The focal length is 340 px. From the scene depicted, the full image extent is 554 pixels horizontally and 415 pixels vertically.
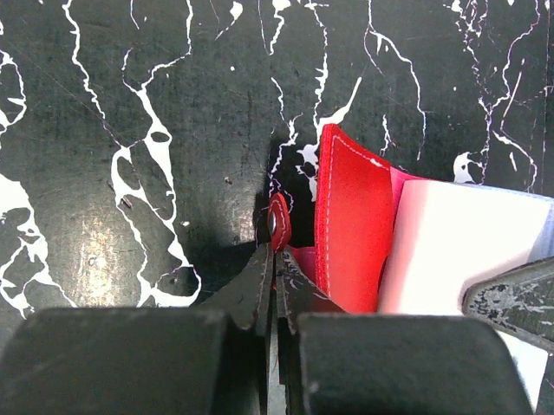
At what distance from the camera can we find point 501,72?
186 mm

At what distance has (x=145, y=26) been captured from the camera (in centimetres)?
13.9

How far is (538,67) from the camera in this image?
0.193 m

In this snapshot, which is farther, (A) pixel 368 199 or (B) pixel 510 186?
(B) pixel 510 186

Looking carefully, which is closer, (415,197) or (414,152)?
(415,197)

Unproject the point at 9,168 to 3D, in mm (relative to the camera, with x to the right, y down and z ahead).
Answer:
(-102, -15, 127)

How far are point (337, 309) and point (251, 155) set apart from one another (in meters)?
0.088

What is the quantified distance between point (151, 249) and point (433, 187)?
0.117m

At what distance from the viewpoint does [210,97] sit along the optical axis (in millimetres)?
146

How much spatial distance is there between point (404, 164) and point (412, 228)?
45 mm

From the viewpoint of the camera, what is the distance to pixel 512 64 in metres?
0.188

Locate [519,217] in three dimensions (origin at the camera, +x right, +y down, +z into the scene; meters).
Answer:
(0.089, 0.004, 0.122)

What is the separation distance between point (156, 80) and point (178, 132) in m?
0.023

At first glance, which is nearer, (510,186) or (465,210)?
(465,210)

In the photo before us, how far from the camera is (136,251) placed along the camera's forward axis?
13.9cm

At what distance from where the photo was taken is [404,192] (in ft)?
0.486

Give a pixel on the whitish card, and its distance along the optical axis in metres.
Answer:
[459, 250], 0.128 metres

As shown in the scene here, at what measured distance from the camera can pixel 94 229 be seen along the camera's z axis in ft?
0.442
